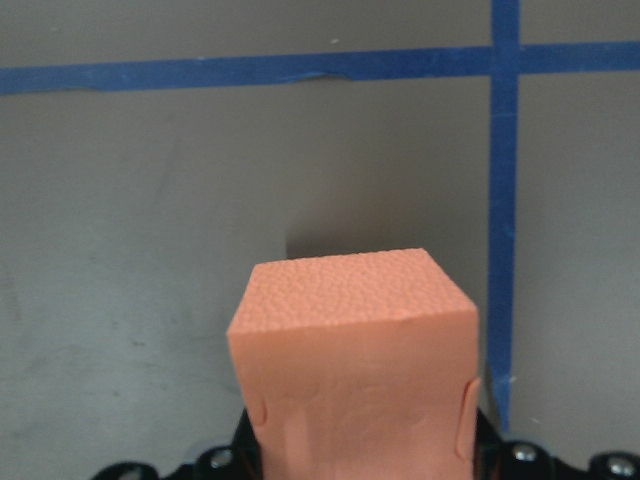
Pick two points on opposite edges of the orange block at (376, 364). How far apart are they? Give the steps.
Physical size ≈ 6.2 cm
Opposite edges: (234, 364), (476, 364)
Size in pixels = 476 − 234 = 242 px
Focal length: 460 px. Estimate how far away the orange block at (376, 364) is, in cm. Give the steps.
Distance = focal length × physical size ÷ size in pixels = 460 × 6.2 ÷ 242 = 11.8 cm
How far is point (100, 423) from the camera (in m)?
0.194
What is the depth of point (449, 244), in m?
0.176
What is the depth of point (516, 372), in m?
0.185
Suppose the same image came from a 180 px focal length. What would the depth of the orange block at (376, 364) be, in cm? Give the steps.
Distance = focal length × physical size ÷ size in pixels = 180 × 6.2 ÷ 242 = 4.6 cm
